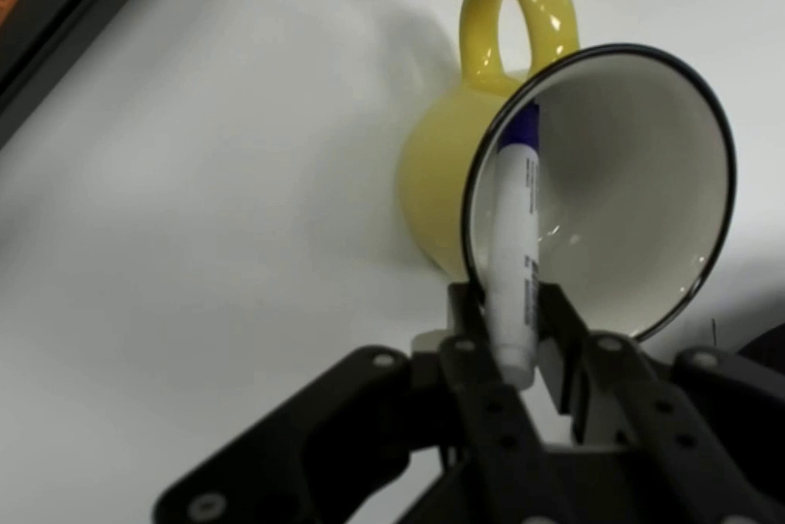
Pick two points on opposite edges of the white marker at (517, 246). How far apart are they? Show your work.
Real size ≈ 1.3 cm
Opposite edges: (491, 246), (537, 246)
Size in the image = 537 − 491 = 46 px
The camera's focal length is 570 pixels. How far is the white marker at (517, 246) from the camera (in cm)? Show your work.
Distance = focal length × real size / size in the image = 570 × 1.3 / 46 = 16.1 cm
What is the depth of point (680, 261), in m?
0.172
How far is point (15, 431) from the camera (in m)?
0.233
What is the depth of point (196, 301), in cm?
23.9
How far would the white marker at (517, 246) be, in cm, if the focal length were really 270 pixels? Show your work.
Distance = focal length × real size / size in the image = 270 × 1.3 / 46 = 7.6 cm
